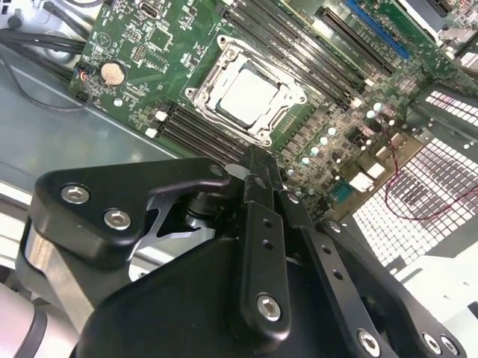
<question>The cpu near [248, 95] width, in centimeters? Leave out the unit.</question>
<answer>4</answer>
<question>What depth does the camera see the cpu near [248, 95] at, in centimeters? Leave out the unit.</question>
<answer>28</answer>
